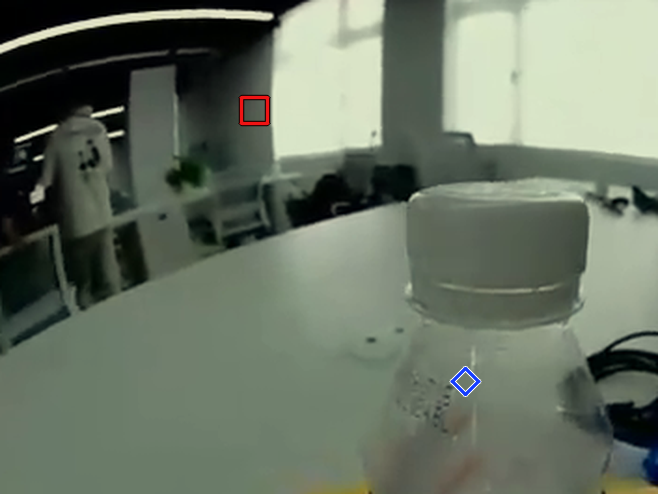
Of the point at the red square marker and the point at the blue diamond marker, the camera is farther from the point at the red square marker.
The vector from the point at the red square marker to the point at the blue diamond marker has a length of 4.898 metres.
